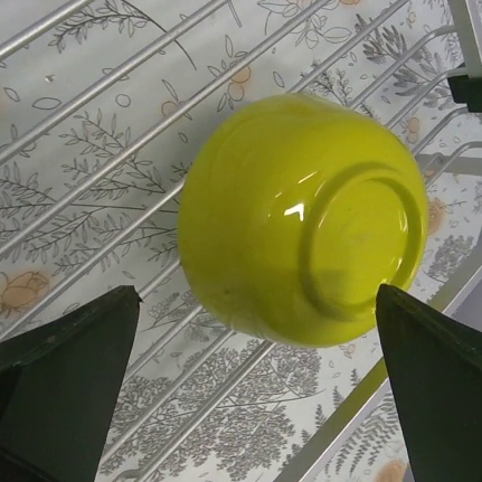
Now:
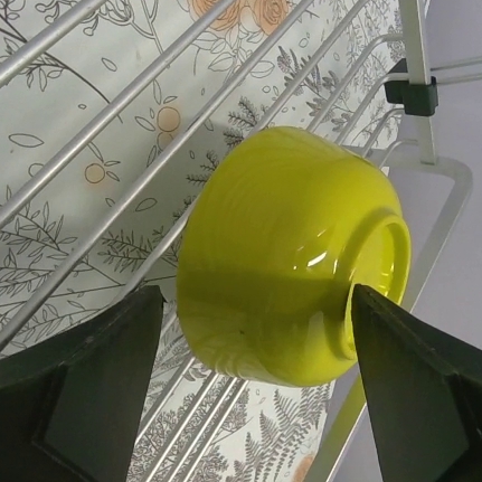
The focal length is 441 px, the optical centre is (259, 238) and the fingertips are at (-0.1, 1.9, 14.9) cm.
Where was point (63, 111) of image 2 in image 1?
[145, 53]
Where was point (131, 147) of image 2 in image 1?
[203, 91]
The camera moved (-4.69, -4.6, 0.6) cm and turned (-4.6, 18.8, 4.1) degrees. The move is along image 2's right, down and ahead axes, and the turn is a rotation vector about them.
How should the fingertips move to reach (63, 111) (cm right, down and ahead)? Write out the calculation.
In image 1: (145, 53)
Lens distortion: small
With the camera's turn undone = (145, 53) rotated by (4.6, -18.8, -4.1) degrees = (-58, -10)
Parallax in x = -58 - 63 = -121 px
Pixels from centre = -58 - 259 = -317 px
Depth = (focal length * move right - pixels from centre * move ahead) / parallax = (441 * (-4.69) - (-317) * 0.6) / (-121) = (-2068.29 - (-190.2)) / (-121) = -1878.09 / (-121) = 15.5 cm
Right of the camera = (x - centre x) * depth / focal length = (63 - 259) * 15.5 / 441 = -6.9 cm
Down from the camera = (y - centre y) * depth / focal length = (111 - 238) * 15.5 / 441 = -4.5 cm
From the fingertips = (right, down, depth) - fingertips = (-6.9, -4.5, 15.5) - (-0.1, 1.9, 14.9) = (-6.8, -6.4, 0.6) cm
Between the fingers? no
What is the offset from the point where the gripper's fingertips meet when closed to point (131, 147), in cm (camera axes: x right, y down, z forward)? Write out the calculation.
In image 1: (203, 91)
Lens distortion: small
With the camera's turn undone = (203, 91) rotated by (4.6, -18.8, -4.1) degrees = (25, 42)
Parallax in x = 25 - 131 = -106 px
Pixels from centre = 25 - 259 = -234 px
Depth = (focal length * move right - pixels from centre * move ahead) / parallax = (441 * (-4.69) - (-234) * 0.6) / (-106) = (-2068.29 - (-140.4)) / (-106) = -1927.89 / (-106) = 18.2 cm
Right of the camera = (x - centre x) * depth / focal length = (131 - 259) * 18.2 / 441 = -5.3 cm
Down from the camera = (y - centre y) * depth / focal length = (147 - 238) * 18.2 / 441 = -3.8 cm
From the fingertips = (right, down, depth) - fingertips = (-5.3, -3.8, 18.2) - (-0.1, 1.9, 14.9) = (-5.2, -5.7, 3.3) cm
Between the fingers? no
